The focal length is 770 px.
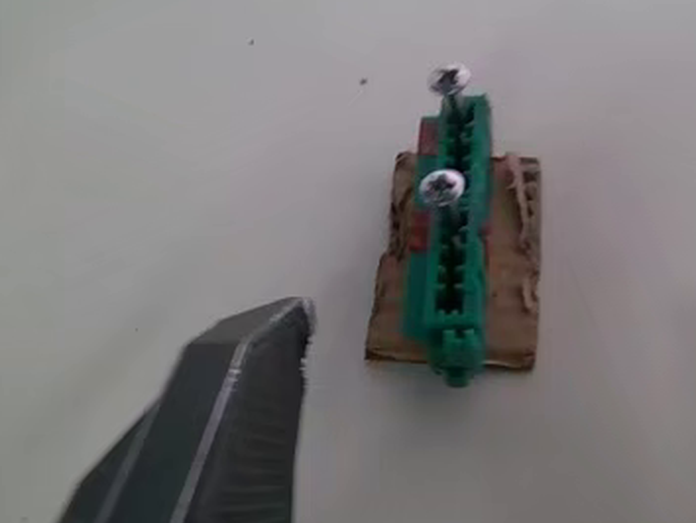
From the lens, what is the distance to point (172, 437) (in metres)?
0.07

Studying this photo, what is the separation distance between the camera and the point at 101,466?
0.07 metres

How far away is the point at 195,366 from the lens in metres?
0.08

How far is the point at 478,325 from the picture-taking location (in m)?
0.11

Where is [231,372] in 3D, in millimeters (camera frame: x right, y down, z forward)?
(-11, 11, 75)

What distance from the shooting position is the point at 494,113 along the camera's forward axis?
149 millimetres

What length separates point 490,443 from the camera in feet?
0.38

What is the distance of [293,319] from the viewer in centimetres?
9.4

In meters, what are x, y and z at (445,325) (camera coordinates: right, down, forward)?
(0.014, 0.009, 0.110)

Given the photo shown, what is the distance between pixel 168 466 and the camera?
66mm

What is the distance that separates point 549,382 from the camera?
120 mm

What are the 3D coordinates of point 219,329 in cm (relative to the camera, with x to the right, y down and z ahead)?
(-1.4, 0.8, 8.9)
